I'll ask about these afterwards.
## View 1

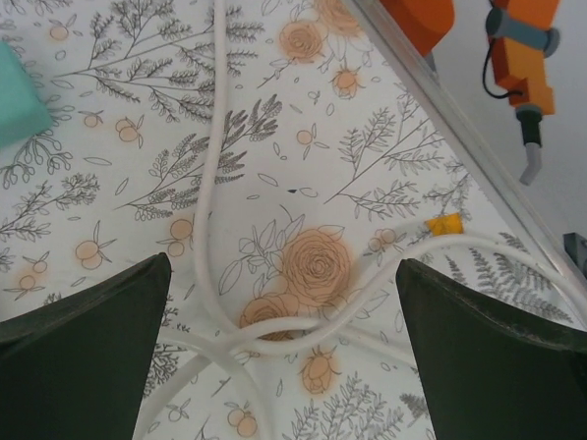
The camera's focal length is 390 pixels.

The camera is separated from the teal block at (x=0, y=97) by 172 millimetres.
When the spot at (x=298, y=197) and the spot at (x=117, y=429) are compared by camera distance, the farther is the spot at (x=298, y=197).
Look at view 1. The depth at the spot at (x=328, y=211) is 227 millimetres.
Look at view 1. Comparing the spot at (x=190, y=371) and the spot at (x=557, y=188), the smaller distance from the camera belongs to the spot at (x=190, y=371).
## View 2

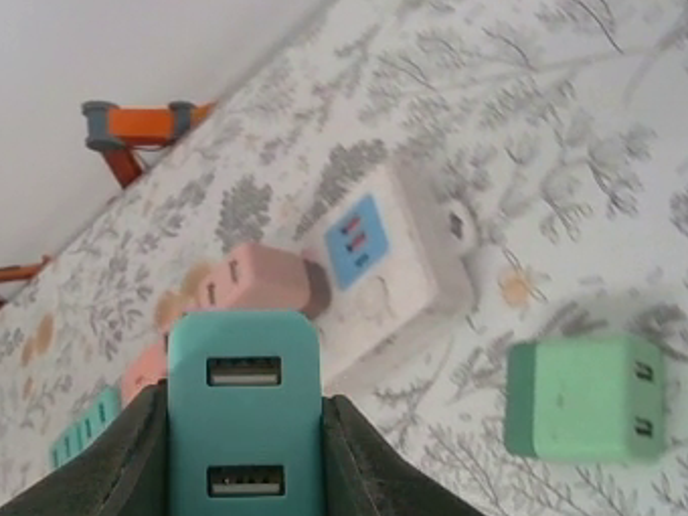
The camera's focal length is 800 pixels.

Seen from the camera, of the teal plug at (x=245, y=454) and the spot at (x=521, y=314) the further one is the spot at (x=521, y=314).
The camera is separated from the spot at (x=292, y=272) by 354 millimetres.
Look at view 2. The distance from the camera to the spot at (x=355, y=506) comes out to 91 millimetres.
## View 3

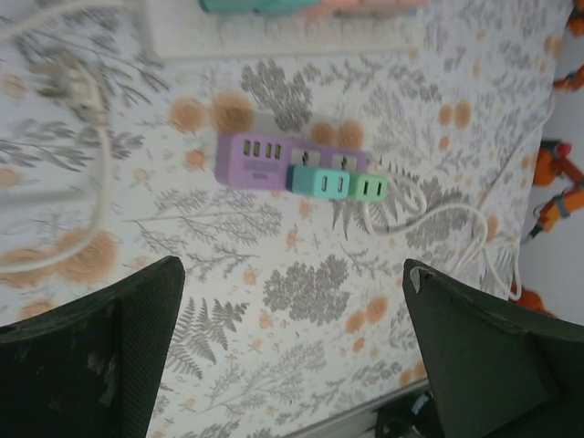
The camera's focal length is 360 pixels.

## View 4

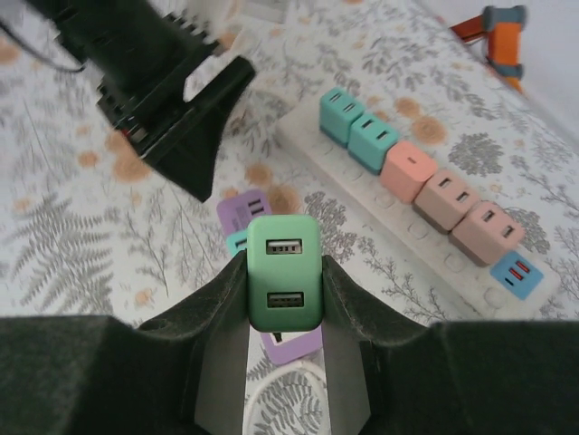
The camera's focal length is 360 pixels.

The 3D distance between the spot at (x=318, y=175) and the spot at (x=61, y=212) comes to 277 millimetres.
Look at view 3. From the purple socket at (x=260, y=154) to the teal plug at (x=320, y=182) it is 60 millimetres.
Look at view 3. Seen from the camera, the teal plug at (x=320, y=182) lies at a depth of 305 millimetres.
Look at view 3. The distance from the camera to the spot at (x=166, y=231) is 318 millimetres.
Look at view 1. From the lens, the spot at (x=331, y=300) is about 218 millimetres away.
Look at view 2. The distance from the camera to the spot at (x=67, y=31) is 528 millimetres.
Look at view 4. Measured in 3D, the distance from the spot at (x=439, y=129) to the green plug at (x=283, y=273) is 364 millimetres.
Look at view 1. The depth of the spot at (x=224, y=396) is 196 millimetres.
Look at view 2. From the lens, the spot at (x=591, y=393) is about 263 millimetres away.
